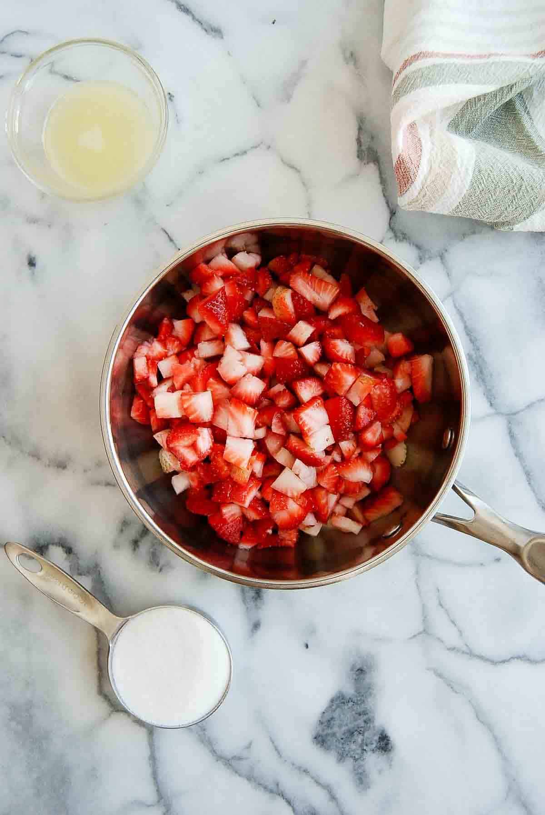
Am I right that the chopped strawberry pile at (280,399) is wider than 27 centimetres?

no

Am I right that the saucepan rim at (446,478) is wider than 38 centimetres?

no

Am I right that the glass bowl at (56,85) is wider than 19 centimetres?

no

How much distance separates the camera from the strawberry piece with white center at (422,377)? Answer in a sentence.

Along the camera's viewing axis, the strawberry piece with white center at (422,377) is 45.8 centimetres out.

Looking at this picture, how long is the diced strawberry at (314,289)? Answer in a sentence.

At full length, the diced strawberry at (314,289) measures close to 2.4 centimetres.

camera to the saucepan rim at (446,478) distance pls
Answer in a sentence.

Measured from the camera, the saucepan rim at (446,478) is 42.6 centimetres away.

